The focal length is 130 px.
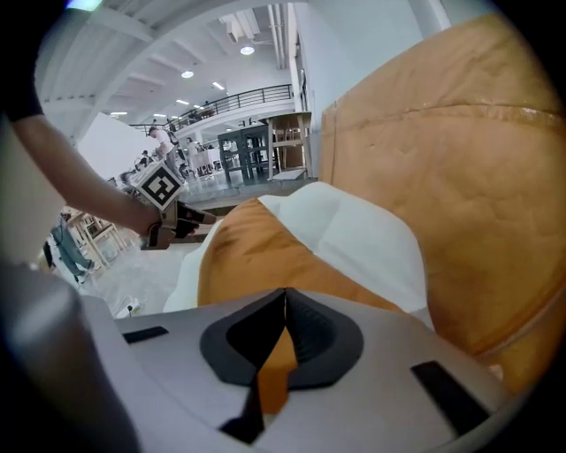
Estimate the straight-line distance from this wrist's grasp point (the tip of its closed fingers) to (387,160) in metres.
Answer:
0.607

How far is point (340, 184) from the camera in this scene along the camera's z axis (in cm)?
91.3

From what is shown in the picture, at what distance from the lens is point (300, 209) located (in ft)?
1.330

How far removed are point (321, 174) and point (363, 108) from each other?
85.3 cm

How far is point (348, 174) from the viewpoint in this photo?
793mm

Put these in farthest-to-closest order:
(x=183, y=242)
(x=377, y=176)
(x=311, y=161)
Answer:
(x=311, y=161)
(x=183, y=242)
(x=377, y=176)

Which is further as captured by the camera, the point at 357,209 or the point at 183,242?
the point at 183,242

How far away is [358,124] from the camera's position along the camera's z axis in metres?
0.563

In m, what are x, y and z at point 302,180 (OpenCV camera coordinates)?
(0.230, -0.491, 1.543)

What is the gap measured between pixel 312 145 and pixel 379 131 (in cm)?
108.9

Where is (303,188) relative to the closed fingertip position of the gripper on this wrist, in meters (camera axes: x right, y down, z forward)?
(0.074, -0.167, 0.328)

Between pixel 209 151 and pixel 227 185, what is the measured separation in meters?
2.857

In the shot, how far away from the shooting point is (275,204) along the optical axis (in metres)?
0.501

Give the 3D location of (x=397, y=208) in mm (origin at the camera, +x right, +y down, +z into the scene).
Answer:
(431, -51, 411)

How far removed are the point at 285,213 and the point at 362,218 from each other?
255 mm

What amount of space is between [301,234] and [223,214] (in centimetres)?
126.4

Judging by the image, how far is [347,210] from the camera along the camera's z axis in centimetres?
27.8

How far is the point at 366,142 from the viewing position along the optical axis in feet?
1.756

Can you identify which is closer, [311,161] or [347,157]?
[347,157]

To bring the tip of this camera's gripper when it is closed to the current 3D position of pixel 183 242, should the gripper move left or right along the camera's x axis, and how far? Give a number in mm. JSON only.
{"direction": "left", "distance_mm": 1073}

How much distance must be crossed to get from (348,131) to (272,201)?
68.3cm

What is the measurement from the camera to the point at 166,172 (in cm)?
18.9

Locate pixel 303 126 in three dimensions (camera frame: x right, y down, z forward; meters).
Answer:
(0.225, -1.078, 1.298)

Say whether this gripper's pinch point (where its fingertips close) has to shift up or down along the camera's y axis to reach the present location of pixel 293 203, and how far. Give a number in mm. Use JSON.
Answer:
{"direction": "up", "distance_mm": 113}

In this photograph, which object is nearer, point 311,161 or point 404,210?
point 404,210

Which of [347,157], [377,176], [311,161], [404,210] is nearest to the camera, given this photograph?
[404,210]

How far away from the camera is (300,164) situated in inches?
107.87
